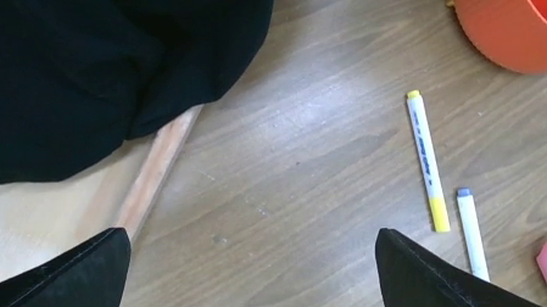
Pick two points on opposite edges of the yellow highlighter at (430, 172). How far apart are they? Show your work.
Physical size: about 12.2 cm
Edge pixels: (413, 92), (443, 232)
Apparent size = sqrt((443 - 413)^2 + (232 - 92)^2) = 143 px
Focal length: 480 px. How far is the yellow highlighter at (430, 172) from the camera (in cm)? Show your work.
Depth = focal length * physical size / apparent size = 480 * 12.2 / 143 = 41.0 cm
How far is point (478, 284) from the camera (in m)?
0.098
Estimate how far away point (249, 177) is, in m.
0.380
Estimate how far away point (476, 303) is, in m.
0.087
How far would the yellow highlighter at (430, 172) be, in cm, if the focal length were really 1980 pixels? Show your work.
Depth = focal length * physical size / apparent size = 1980 * 12.2 / 143 = 168.9 cm
